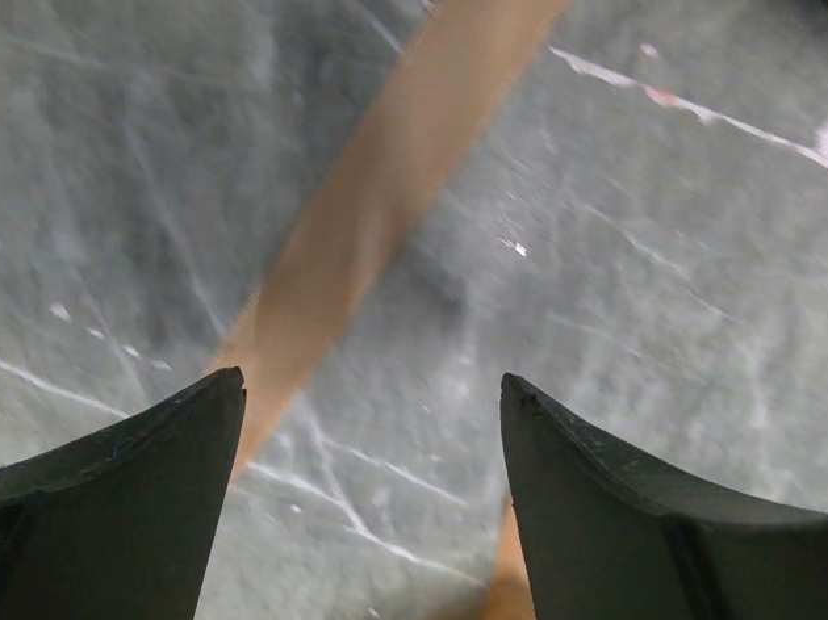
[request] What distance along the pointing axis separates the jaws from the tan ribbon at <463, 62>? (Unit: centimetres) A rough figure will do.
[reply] 5
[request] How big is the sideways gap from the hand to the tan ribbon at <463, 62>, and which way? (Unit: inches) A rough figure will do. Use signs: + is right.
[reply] 1
